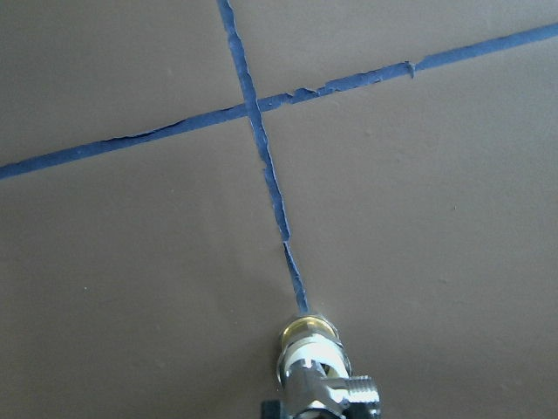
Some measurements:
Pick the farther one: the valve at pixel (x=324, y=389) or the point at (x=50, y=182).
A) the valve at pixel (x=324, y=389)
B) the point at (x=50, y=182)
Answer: B) the point at (x=50, y=182)
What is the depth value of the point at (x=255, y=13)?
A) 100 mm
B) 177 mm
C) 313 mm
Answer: C) 313 mm
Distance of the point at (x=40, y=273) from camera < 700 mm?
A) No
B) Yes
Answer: B) Yes
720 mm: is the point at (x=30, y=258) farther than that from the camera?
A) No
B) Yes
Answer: A) No
